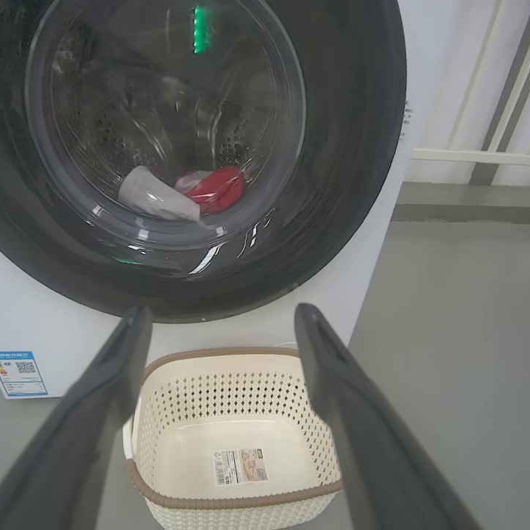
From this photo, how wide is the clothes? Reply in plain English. Around 8.7 centimeters across.
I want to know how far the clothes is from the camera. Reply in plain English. Depth: 51.6 centimeters.
